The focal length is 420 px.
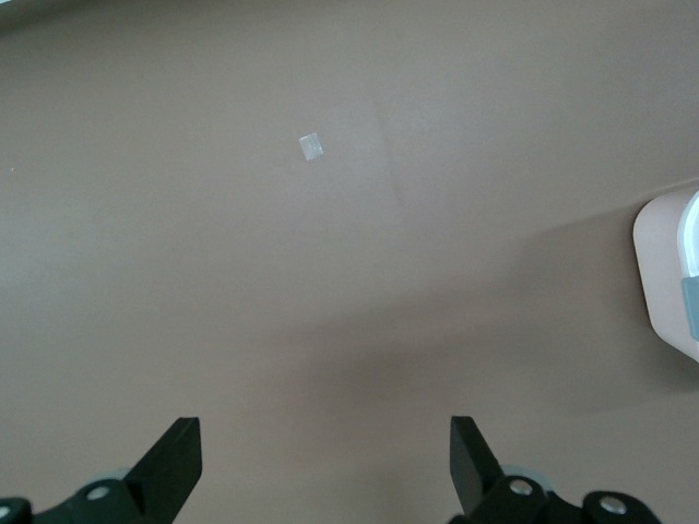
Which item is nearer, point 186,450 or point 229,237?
point 186,450

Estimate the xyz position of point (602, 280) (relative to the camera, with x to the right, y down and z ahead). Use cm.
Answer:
(31.8, 1.7, 53.5)

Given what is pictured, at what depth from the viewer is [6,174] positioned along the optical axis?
57.4 cm

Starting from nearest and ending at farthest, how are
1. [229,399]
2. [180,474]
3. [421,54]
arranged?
[180,474] < [421,54] < [229,399]

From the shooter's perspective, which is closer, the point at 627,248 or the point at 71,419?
the point at 627,248

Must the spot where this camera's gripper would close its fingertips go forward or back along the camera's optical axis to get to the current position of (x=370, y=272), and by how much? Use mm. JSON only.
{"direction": "forward", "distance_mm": 391}

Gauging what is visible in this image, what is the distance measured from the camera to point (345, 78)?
0.521 metres

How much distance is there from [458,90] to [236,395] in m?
0.501

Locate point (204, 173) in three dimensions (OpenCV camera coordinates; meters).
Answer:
(-0.194, -0.123, 0.553)

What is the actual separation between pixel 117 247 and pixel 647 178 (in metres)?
0.691

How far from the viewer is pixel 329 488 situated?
607 mm

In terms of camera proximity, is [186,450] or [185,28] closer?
[186,450]

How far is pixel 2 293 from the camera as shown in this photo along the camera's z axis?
60.2 cm

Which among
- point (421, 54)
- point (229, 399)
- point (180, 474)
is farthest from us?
point (229, 399)

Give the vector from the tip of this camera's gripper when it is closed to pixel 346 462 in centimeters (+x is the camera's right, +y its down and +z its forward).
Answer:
(0.2, 21.6, 43.4)

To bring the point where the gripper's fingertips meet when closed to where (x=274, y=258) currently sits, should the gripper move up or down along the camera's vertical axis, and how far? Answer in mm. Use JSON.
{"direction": "up", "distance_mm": 74}

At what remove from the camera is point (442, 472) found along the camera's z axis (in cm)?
58.8

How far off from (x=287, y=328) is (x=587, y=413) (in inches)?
16.46

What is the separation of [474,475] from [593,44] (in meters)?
0.556

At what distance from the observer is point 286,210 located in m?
0.552

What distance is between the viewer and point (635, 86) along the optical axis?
49.9cm

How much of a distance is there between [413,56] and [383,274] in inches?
10.70

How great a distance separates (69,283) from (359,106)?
470 mm

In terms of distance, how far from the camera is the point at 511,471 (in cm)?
58.0

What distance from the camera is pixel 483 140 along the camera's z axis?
52.0cm

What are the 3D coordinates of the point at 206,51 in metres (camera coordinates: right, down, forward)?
(-0.184, -0.271, 0.530)

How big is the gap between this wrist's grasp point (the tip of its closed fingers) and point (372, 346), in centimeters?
41.1
